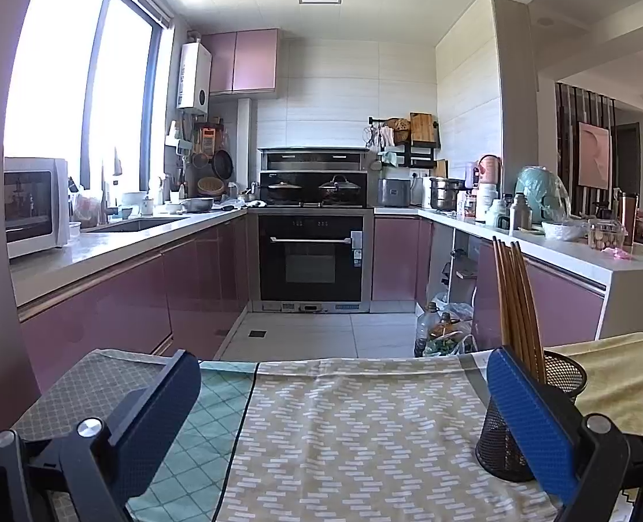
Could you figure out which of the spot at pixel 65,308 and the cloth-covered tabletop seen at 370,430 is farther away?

the spot at pixel 65,308

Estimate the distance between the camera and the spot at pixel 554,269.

0.888 m

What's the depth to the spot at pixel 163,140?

2.234 m

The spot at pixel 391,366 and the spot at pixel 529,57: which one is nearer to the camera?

the spot at pixel 391,366

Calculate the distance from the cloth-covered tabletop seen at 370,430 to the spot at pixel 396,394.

0.079 m

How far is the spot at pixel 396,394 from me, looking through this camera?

0.403 m

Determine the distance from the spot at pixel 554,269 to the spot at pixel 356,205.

1.894 m

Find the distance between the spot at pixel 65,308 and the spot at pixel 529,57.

2.467 m

